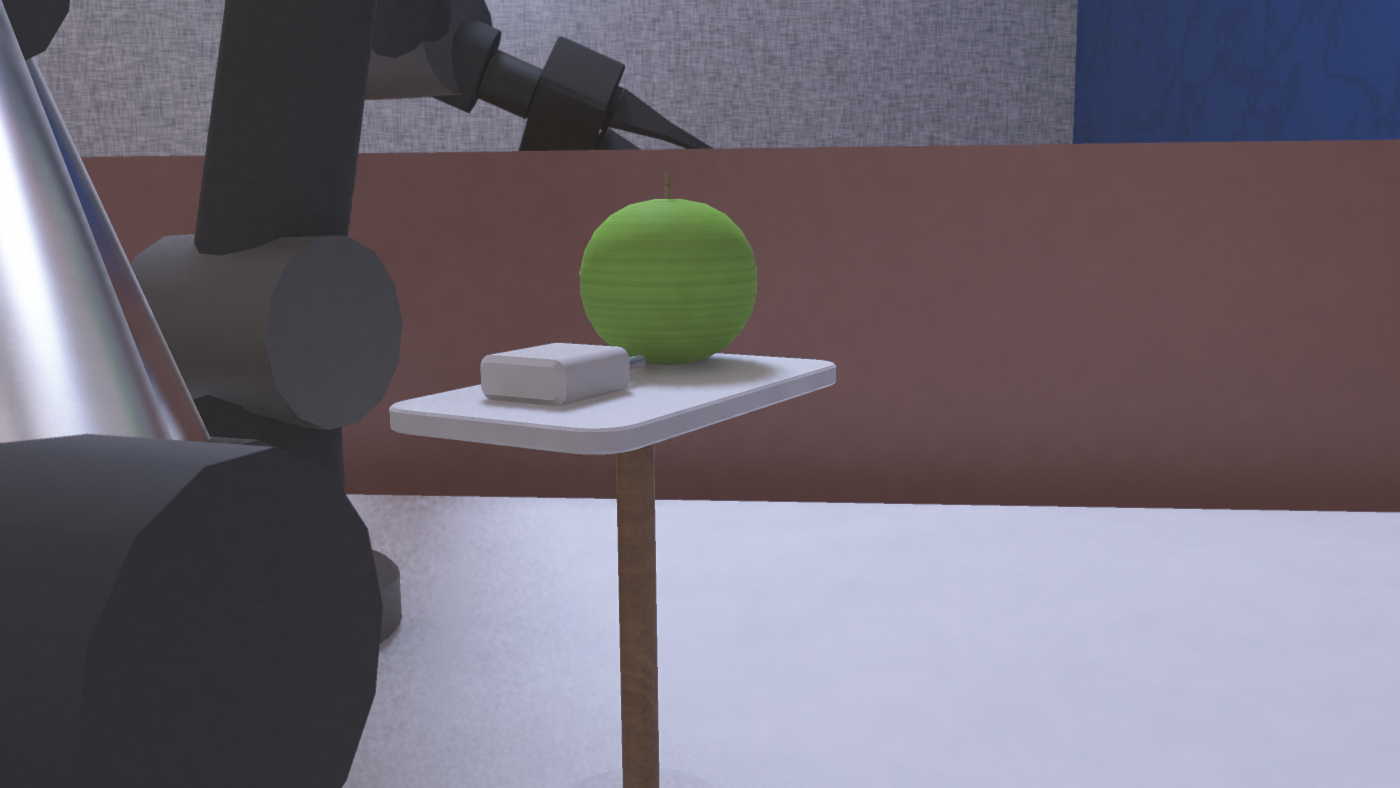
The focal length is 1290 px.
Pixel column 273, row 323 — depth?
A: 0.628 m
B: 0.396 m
A
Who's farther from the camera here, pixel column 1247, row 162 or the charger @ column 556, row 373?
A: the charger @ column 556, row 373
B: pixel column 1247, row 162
B
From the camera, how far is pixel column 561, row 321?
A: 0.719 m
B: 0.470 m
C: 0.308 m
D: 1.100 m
D
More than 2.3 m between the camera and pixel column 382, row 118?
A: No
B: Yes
B
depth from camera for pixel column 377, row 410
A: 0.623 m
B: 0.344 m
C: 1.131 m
C
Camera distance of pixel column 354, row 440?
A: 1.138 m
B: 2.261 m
A
